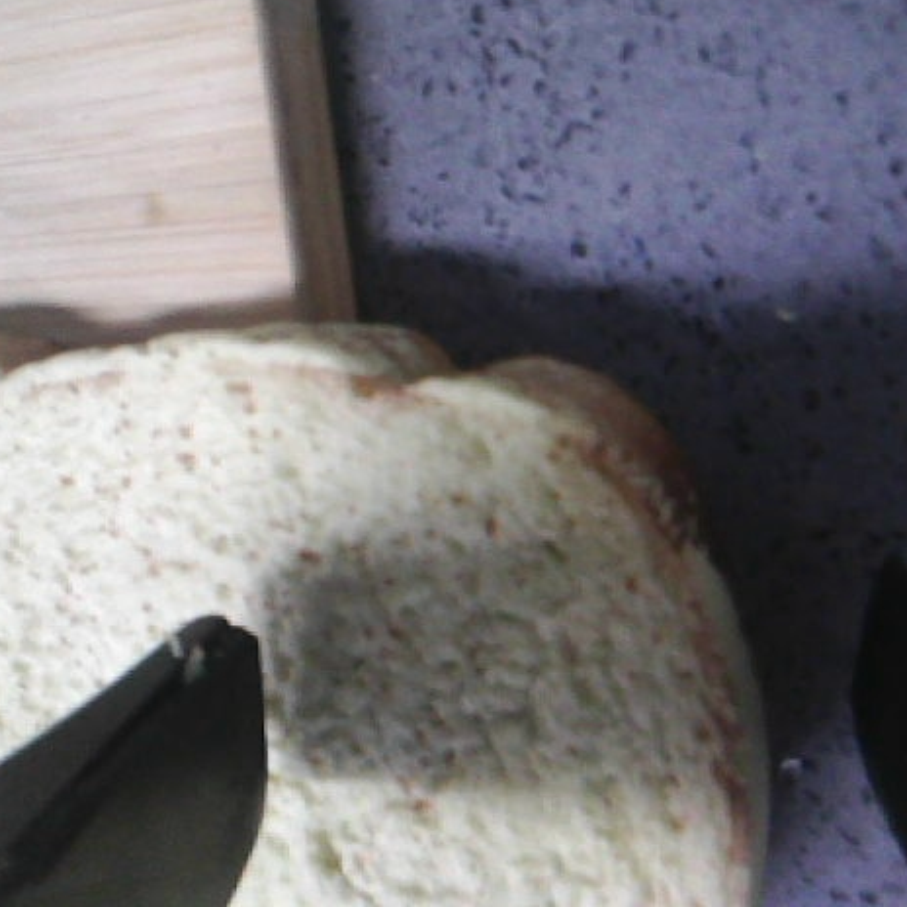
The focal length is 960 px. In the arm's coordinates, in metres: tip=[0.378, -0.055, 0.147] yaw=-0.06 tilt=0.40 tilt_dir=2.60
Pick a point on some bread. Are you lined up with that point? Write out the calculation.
Bread: pixel (511, 696)
Spot straight below the gripper: (567, 667)
Offset right in the picture ≈ -0.008 m
Offset up in the picture ≈ -0.004 m
Picture right, in the arm's axes = (cos(yaw), sin(yaw)) = (cos(-0.06), sin(-0.06)) = (0.998, -0.060)
Picture up, in the arm's axes = (-sin(yaw), cos(yaw)) = (0.060, 0.998)
Move = offset right × picture right + offset up × picture up = -0.008 × (0.998, -0.060) + (-0.004) × (0.060, 0.998) = (-0.008, -0.004) m
Target = tip + move = (0.378, -0.055) + (-0.008, -0.004) = (0.370, -0.059) m
Distance to move = √((-0.008)² + (-0.004)²) = 0.009 m
Lined up (within 0.02 m)? 0.009 < 0.02, so yes
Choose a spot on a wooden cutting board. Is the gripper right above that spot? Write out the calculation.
Wooden cutting board: pixel (124, 149)
Spot straight below the gripper: (567, 667)
Offset right in the picture ≈ -0.073 m
Offset up in the picture ≈ 0.068 m
Picture right, in the arm's axes = (cos(yaw), sin(yaw)) = (cos(-0.06), sin(-0.06)) = (0.998, -0.060)
Picture up, in the arm's axes = (-sin(yaw), cos(yaw)) = (0.060, 0.998)
Move = offset right × picture right + offset up × picture up = -0.073 × (0.998, -0.060) + 0.068 × (0.060, 0.998) = (-0.069, 0.072) m
Target = tip + move = (0.378, -0.055) + (-0.069, 0.072) = (0.309, 0.017) m
Distance to move = √((-0.069)² + 0.072²) = 0.100 m
Lined up (within 0.02 m)? 0.100 ≥ 0.02, so no
